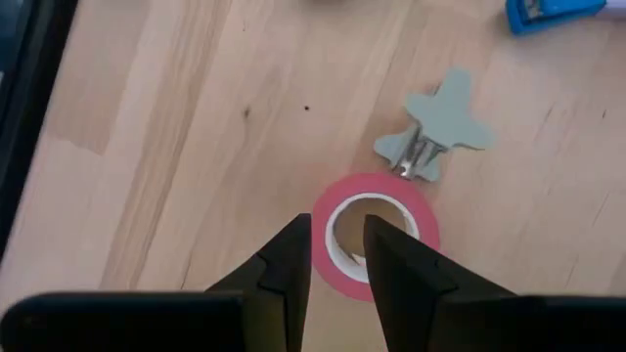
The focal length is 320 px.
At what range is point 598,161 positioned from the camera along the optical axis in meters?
0.156

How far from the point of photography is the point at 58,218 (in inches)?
7.55

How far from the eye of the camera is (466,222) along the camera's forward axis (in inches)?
6.52

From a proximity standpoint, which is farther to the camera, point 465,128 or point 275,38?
point 275,38

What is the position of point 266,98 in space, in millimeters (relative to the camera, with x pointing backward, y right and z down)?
(-175, -25, -43)

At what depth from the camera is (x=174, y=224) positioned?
18.4 cm

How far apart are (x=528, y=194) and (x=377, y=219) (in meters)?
0.109

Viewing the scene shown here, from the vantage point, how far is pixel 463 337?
5.0 cm

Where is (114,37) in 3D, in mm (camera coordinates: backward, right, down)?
(-184, -115, -81)

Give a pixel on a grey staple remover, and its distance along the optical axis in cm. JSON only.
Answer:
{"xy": [441, 127], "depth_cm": 13.2}

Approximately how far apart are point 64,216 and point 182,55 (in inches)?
4.79

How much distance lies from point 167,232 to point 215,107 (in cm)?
7.8

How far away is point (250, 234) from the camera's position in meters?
0.179

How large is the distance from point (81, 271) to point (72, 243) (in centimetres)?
1.8

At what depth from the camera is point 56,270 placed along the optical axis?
7.60 inches

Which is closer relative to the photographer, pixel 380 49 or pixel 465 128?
pixel 465 128

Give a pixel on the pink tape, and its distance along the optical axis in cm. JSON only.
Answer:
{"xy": [375, 184], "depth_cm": 15.5}

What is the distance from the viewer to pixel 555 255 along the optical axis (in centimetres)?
16.1

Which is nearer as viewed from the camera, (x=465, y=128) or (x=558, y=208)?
(x=465, y=128)
